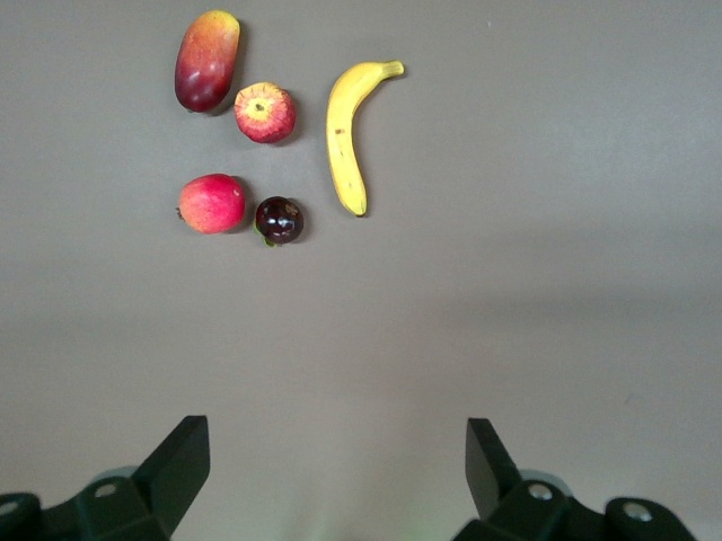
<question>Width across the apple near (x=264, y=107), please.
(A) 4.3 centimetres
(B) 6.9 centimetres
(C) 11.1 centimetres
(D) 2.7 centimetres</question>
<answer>B</answer>
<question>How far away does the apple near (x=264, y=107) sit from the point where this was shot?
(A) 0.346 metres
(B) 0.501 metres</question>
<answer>B</answer>
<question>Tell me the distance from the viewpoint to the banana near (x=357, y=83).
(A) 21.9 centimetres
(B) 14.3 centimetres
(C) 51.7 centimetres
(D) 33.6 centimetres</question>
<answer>C</answer>
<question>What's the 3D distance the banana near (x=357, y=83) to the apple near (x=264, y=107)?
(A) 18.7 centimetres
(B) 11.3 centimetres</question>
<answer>B</answer>
